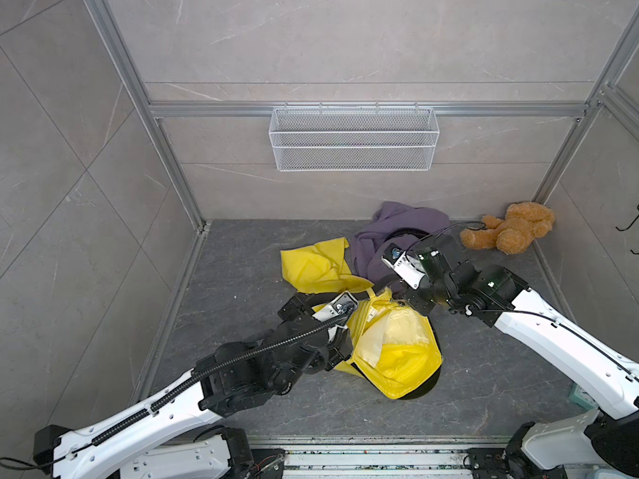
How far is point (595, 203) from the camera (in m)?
0.957
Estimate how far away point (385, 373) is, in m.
0.855
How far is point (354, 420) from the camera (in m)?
0.819
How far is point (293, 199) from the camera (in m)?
1.205
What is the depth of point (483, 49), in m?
0.836
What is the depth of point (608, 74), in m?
0.859
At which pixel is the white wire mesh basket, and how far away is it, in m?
(297, 144), 0.954 m
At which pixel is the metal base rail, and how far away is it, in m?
(323, 476), 0.743 m
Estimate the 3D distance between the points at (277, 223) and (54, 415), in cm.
76.9
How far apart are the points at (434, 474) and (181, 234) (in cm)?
102.7
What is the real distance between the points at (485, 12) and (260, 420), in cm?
107.0
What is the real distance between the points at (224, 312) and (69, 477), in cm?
62.0
